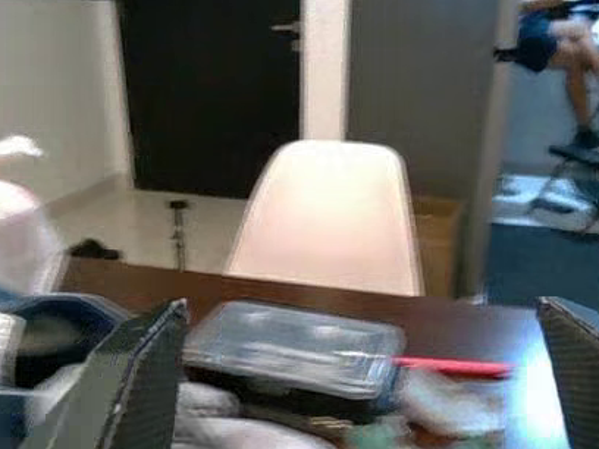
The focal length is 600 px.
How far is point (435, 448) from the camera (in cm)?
39.4
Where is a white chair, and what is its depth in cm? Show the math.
Location: (331, 212)
Opposite edges: (247, 204), (415, 222)
Size in the image = √((415 − 247)² + (222 − 204)²) = 169 px
Real size ≈ 29.4 cm
Depth = focal length × real size ÷ size in the image = 600 × 29.4 ÷ 169 = 104.4 cm
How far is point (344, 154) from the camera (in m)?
1.045
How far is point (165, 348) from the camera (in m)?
0.095
